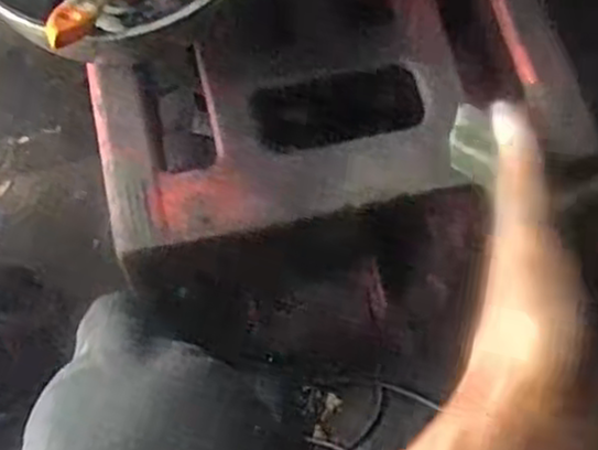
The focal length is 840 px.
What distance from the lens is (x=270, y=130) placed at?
1.703ft

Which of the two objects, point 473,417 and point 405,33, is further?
point 405,33

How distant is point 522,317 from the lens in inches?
12.35

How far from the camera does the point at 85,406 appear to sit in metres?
0.362

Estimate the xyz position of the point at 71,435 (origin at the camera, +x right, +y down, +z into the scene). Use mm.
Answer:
(-96, 88, 355)

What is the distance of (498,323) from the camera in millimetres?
317

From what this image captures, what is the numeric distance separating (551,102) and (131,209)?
10.45 inches

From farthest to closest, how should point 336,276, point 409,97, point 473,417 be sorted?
point 409,97
point 336,276
point 473,417

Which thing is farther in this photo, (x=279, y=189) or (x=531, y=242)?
(x=279, y=189)

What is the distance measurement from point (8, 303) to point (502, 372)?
1.881 ft

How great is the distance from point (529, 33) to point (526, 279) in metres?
0.287

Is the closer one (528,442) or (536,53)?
(528,442)

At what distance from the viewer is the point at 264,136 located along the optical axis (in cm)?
51.7

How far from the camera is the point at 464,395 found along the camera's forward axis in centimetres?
32.1

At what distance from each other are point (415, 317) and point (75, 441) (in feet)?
0.726

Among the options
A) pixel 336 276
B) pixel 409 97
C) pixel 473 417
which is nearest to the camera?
pixel 473 417

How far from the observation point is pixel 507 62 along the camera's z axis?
1.774ft

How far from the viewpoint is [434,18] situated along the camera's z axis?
1.822 ft

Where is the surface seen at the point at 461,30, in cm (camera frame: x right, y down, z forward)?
(10.7, -12.8, 55.3)

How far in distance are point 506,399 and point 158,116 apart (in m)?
0.283

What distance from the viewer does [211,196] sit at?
500mm

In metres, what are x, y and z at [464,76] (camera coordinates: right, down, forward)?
(0.106, -0.095, 0.543)

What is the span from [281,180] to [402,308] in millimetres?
104
